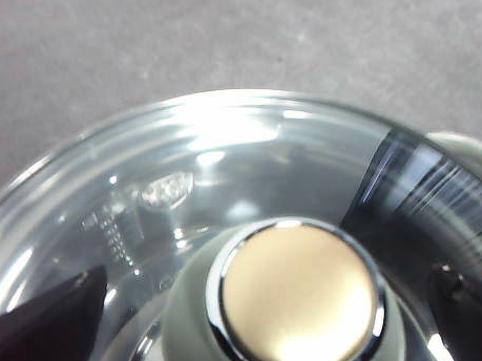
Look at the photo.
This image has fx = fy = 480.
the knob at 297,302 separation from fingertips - 14 mm
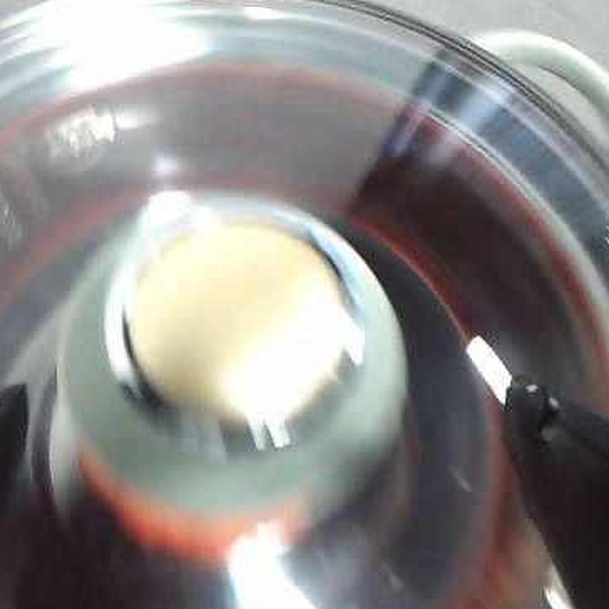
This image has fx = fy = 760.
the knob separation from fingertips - 12 mm
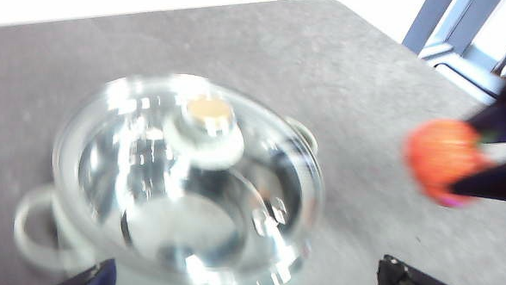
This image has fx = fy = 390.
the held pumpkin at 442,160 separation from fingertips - 220 mm
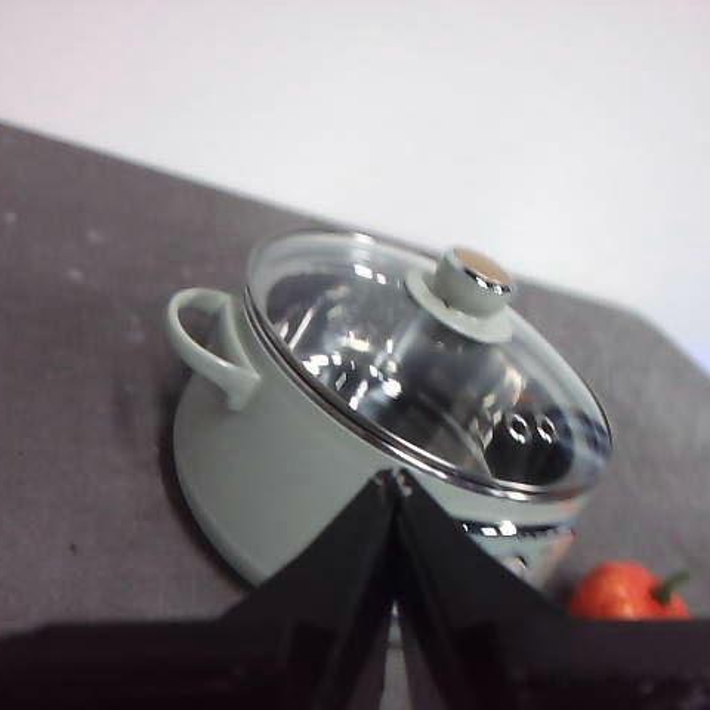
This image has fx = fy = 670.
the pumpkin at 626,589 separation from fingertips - 374 mm
